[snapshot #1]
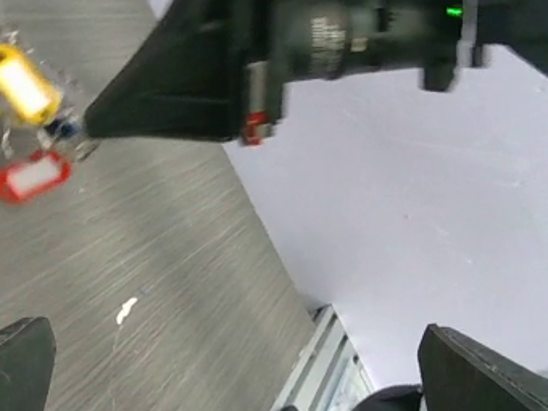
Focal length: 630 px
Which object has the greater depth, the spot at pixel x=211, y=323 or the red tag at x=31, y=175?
The spot at pixel x=211, y=323.

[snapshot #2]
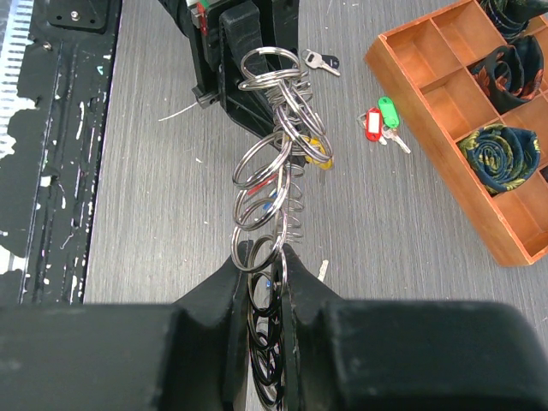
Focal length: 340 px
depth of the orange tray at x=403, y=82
17.4 in.

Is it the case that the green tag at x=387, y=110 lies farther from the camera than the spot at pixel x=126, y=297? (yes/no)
yes

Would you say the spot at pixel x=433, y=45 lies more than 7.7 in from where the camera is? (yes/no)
yes

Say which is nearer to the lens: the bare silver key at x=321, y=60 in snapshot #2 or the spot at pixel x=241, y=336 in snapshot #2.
Pretty sure it's the spot at pixel x=241, y=336 in snapshot #2.

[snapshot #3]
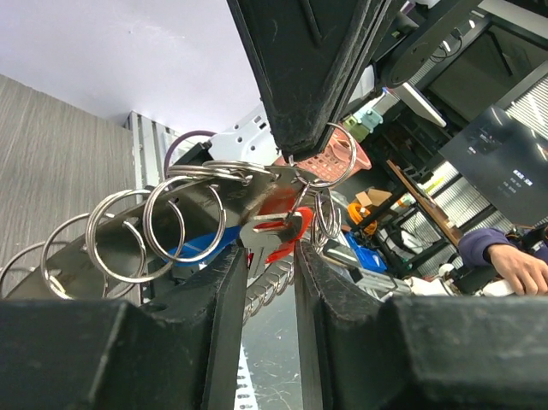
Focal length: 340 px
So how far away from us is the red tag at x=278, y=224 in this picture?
Around 5.8 in.

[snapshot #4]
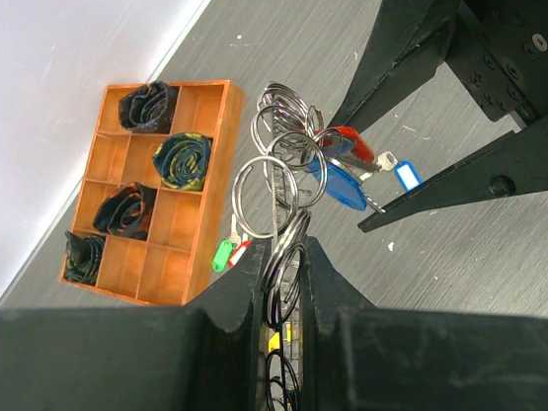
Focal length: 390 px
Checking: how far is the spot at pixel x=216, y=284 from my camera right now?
Close to 3.7 in.

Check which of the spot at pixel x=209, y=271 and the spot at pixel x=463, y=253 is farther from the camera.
The spot at pixel x=209, y=271, it's more distant.

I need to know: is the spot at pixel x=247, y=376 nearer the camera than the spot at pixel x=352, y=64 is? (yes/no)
yes

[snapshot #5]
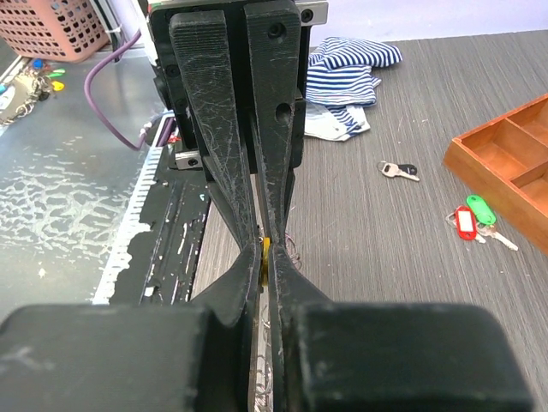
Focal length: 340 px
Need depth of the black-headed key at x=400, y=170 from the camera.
About 19.5 in from the camera.

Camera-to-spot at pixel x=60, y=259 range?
About 18.8 in.

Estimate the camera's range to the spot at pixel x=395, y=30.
28.1 in from the camera.

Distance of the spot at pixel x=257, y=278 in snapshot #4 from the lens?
4.0 in, roughly.

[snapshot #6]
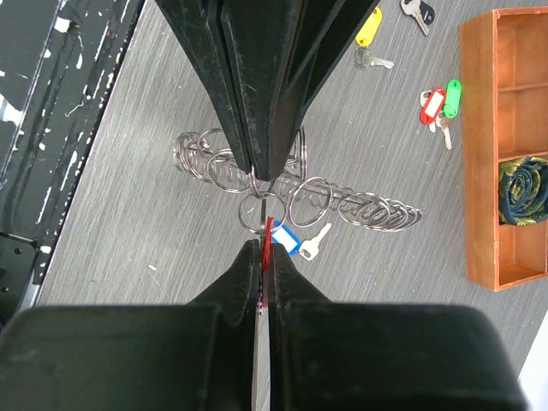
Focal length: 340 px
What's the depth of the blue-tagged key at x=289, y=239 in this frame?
The depth is 15.8 in.

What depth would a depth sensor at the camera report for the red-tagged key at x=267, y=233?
Roughly 4.9 in from the viewpoint.

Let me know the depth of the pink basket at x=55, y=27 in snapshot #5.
About 28.0 in from the camera.

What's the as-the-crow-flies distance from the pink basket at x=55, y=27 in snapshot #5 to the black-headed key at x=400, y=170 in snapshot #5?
Somewhere around 30.0 in.

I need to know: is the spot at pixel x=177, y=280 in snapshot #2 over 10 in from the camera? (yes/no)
yes

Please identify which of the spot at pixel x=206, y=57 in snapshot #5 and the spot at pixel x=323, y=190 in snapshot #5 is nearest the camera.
I'd say the spot at pixel x=206, y=57 in snapshot #5.

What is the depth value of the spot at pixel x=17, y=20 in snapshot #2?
About 16.7 in from the camera.

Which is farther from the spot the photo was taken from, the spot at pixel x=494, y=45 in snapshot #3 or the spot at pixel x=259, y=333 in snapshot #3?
The spot at pixel x=494, y=45 in snapshot #3 is the farther one.

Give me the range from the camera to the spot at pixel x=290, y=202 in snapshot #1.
Close to 29.7 in.

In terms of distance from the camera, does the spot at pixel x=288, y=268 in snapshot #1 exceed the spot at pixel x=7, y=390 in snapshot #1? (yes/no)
yes

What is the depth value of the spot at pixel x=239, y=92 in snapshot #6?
3.7 in from the camera.

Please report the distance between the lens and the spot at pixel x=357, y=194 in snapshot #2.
Somewhere near 17.3 in.

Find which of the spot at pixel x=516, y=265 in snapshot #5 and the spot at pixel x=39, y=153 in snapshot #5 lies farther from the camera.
The spot at pixel x=39, y=153 in snapshot #5, it's more distant.

